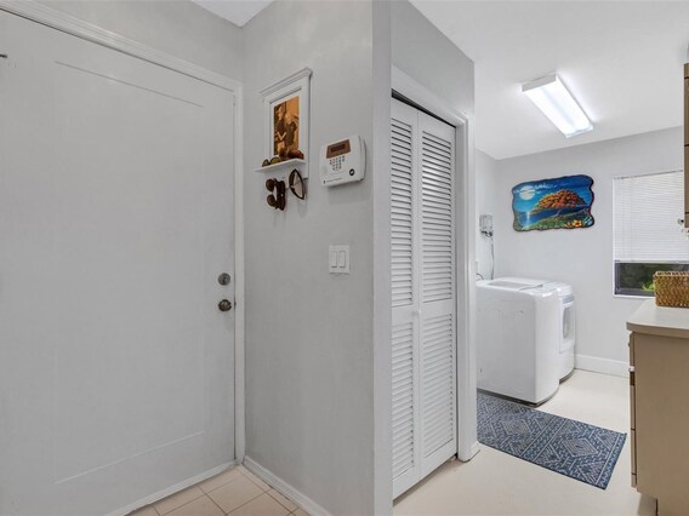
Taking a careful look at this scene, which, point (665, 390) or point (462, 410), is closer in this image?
point (665, 390)

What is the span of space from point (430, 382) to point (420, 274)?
59 cm

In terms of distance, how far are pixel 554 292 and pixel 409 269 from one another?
1987mm

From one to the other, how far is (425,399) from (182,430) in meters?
1.23

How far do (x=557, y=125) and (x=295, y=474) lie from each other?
10.4 feet

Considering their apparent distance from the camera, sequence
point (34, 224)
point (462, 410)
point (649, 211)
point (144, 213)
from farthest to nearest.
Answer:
point (649, 211) → point (462, 410) → point (144, 213) → point (34, 224)

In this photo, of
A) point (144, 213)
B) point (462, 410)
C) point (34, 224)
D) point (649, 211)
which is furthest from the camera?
point (649, 211)

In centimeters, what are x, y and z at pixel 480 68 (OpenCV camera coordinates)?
(87, -121, 241)

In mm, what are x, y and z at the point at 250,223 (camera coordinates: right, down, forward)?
(-500, -184, 2040)

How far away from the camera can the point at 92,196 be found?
1.62 m

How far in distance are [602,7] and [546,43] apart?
0.31 m

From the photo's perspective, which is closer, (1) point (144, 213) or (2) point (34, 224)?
(2) point (34, 224)

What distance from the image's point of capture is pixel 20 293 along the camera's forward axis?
145 centimetres

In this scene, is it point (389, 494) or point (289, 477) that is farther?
point (289, 477)

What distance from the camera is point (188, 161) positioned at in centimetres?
190

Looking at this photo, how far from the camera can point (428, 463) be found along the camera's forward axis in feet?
6.66

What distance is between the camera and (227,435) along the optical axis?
2.05m

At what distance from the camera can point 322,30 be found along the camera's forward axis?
1666mm

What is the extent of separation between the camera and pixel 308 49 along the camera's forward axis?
1.73m

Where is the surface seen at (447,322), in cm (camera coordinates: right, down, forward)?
(59, 38, 220)

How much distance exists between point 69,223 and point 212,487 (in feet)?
4.57

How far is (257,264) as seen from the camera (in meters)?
2.00

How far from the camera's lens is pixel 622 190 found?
3738 millimetres
